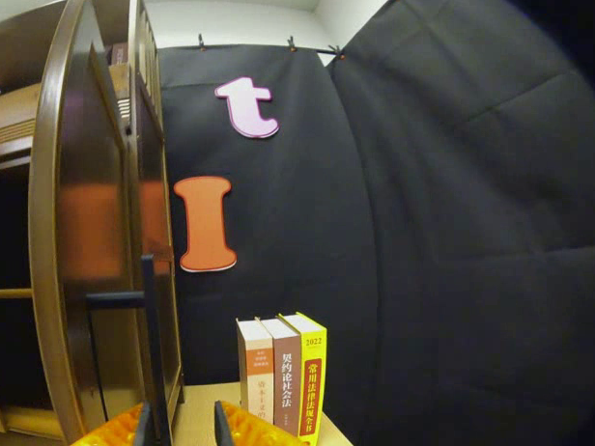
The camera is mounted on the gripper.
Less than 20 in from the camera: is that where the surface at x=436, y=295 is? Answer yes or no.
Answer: No.
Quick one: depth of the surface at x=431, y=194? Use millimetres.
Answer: 893 mm.
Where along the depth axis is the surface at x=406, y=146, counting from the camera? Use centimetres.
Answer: 97 cm.
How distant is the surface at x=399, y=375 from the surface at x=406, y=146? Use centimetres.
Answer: 82 cm.
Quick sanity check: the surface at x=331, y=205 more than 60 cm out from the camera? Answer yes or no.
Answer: Yes.
